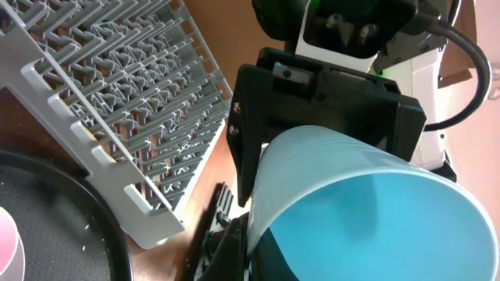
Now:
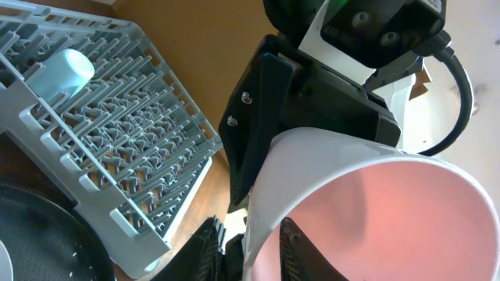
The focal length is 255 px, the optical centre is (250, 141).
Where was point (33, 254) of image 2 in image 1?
[44, 227]
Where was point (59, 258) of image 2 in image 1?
[72, 231]
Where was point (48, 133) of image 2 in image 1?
[56, 94]
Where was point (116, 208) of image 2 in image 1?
[131, 184]
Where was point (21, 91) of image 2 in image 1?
[22, 41]
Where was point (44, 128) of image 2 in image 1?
[52, 88]
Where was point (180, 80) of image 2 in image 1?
[201, 29]
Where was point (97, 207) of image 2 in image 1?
[111, 180]
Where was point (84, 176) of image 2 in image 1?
[98, 147]
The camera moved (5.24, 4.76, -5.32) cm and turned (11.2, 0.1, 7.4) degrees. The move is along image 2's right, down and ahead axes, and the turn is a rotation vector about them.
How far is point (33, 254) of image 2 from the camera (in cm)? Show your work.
In image 1: (44, 227)
Lens distortion: small
Without the rotation = (44, 227) rotated by (-11.2, -0.1, -7.4) degrees = (39, 317)
Shift in y = 317 − 254 = 63 px
Pixels from centre = 317 − 141 = 176 px
Depth = (focal length × move down − pixels from centre × move ahead) ÷ shift = (255 × 4.76 − 176 × (-5.32)) ÷ 63 = (1213.8 − (-936.32)) ÷ 63 = 2150.12 ÷ 63 = 34.1 cm
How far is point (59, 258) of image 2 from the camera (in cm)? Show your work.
In image 1: (72, 231)
Lens distortion: small
Without the rotation = (72, 231) rotated by (-11.2, -0.1, -7.4) degrees = (70, 318)
Shift in y = 318 − 258 = 60 px
Pixels from centre = 318 − 141 = 177 px
Depth = (focal length × move down − pixels from centre × move ahead) ÷ shift = (255 × 4.76 − 177 × (-5.32)) ÷ 60 = (1213.8 − (-941.64)) ÷ 60 = 2155.44 ÷ 60 = 35.9 cm
